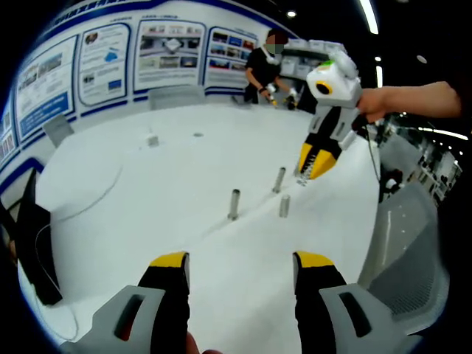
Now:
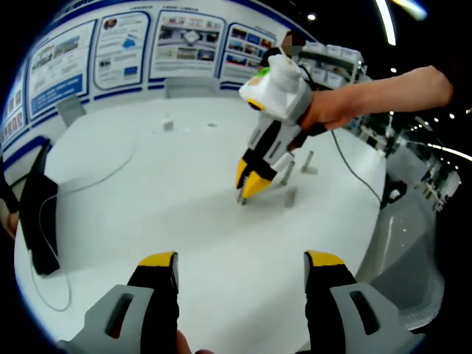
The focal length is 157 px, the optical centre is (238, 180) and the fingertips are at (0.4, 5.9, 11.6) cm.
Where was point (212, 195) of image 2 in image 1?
[204, 211]
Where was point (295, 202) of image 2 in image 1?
[290, 210]
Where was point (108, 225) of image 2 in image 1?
[103, 250]
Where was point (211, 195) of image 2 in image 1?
[204, 210]
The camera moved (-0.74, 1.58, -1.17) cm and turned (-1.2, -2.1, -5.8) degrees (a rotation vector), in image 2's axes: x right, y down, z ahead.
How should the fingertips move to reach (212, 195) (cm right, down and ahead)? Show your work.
In image 1: (204, 211)
Lens distortion: small
Corrected for the turn = (204, 211) rotated by (1.2, 2.1, 5.8) degrees = (207, 204)
Shift in y = 204 - 195 = 9 px, too small to triangulate
Depth ≈ 27.3 cm
Right of the camera ≈ -4.7 cm
Down from the camera ≈ 2.7 cm
From the fingertips = (right, down, depth) - fingertips = (-4.7, 2.7, 27.3) - (0.4, 5.9, 11.6) = (-5.1, -3.2, 15.7) cm
Would the fingertips close on that exact spot? no
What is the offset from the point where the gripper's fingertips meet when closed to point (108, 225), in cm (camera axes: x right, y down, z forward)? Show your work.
In image 1: (103, 250)
Lens distortion: too large to triangulate
Depth ≈ 17.4 cm
Right of the camera ≈ -20.2 cm
Down from the camera ≈ 7.0 cm
From the fingertips = (right, down, depth) - fingertips = (-20.2, 7.0, 17.4) - (0.4, 5.9, 11.6) = (-20.6, 1.1, 5.8) cm
Would the fingertips close on that exact spot? no
